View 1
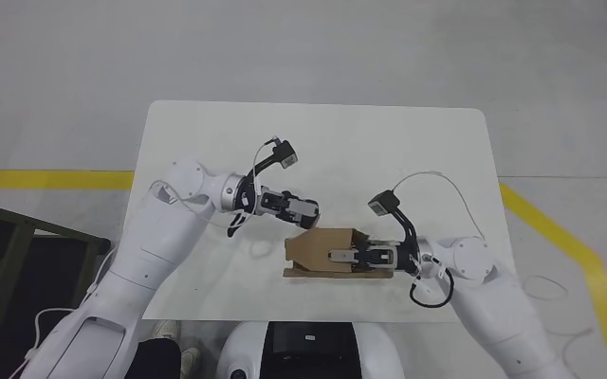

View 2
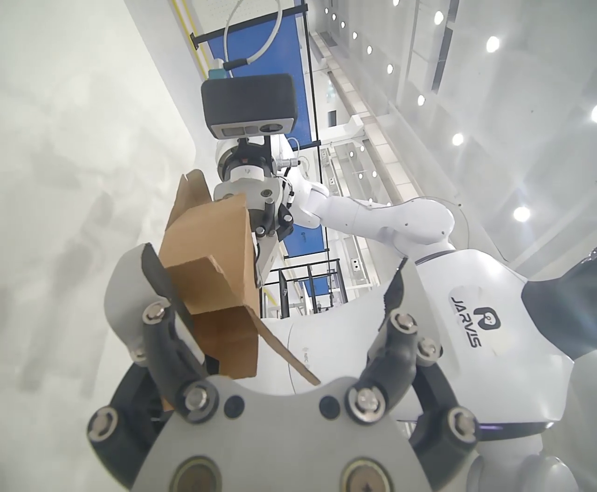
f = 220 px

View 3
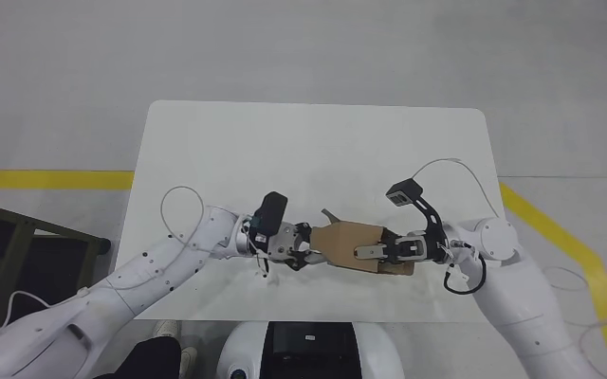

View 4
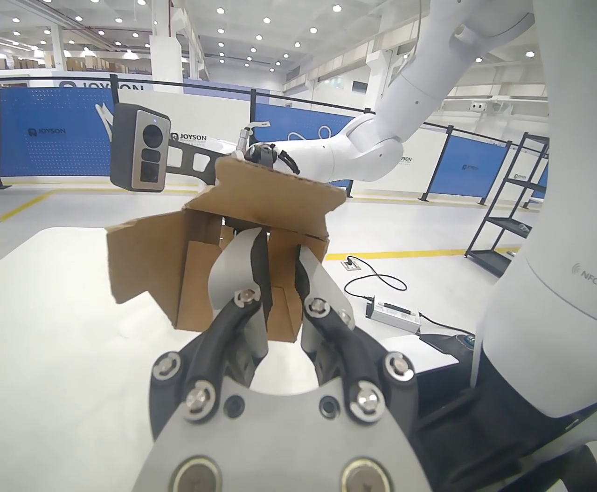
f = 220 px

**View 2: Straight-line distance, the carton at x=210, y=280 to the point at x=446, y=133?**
552.8 cm

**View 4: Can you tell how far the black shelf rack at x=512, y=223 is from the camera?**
185.1 cm

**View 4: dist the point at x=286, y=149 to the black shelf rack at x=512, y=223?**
250.4 cm

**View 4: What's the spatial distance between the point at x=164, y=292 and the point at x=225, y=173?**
7.4 cm

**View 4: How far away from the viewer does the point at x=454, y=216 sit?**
305.3 cm

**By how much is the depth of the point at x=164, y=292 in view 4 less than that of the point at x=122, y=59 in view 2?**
21.2 cm

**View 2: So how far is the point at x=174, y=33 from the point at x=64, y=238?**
261.1 cm

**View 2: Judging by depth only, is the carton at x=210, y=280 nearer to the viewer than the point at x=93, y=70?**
yes

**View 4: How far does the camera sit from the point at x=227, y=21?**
437.8 cm

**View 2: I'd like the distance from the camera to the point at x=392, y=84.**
490.2 cm

